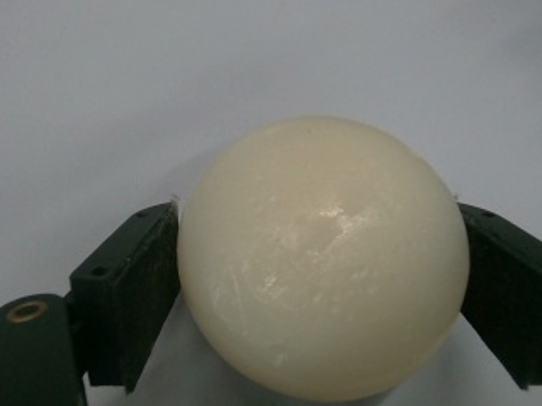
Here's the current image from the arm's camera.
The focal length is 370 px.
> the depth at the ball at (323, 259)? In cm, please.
7 cm
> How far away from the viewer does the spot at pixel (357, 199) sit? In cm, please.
7 cm
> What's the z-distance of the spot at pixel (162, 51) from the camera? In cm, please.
15 cm
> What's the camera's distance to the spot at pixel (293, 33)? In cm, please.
16 cm
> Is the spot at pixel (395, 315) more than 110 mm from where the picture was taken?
no
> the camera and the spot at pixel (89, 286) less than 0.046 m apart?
no
